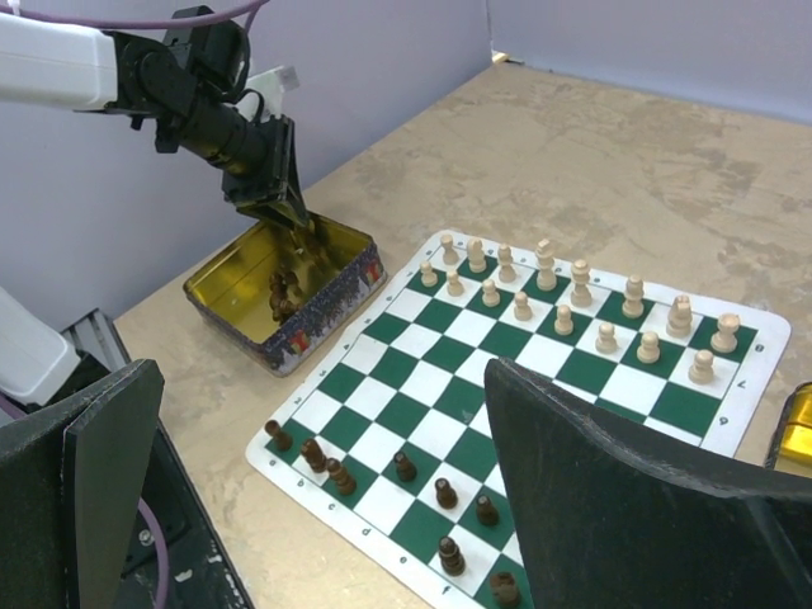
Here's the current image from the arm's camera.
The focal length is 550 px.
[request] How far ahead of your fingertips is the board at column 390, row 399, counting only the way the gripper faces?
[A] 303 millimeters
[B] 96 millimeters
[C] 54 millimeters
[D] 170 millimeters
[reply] [D]
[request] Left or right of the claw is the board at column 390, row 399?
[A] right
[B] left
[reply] [A]
